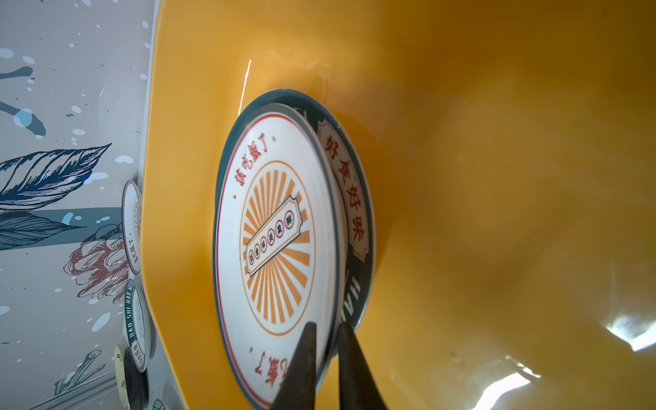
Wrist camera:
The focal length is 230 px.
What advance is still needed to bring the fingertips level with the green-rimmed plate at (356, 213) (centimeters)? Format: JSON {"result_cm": 3.8}
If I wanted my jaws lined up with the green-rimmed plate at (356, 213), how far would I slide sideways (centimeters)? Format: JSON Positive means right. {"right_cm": 1.6}
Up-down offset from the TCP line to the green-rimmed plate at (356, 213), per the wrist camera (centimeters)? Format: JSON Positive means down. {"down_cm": -3.1}
